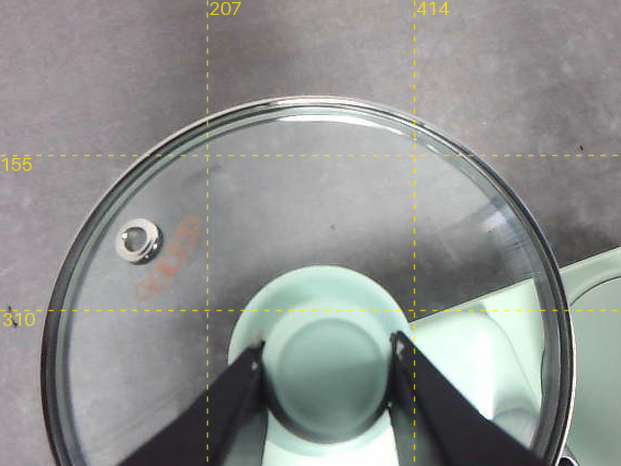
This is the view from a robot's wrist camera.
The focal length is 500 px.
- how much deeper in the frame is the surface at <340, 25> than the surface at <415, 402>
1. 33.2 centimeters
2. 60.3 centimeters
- 1
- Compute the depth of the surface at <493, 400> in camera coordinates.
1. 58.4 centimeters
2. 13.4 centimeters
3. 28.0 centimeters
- 3
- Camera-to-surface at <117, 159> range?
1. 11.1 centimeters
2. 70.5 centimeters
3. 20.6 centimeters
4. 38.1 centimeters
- 4
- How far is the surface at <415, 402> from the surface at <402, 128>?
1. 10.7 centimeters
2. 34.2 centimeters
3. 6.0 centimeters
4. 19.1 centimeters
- 1
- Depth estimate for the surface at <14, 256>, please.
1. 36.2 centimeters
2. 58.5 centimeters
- 1
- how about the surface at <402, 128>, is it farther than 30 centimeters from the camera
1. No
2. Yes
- 1
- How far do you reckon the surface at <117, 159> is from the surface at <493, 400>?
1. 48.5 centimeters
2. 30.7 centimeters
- 2
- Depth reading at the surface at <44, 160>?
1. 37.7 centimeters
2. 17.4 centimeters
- 1
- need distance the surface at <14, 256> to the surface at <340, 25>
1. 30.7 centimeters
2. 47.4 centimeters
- 1
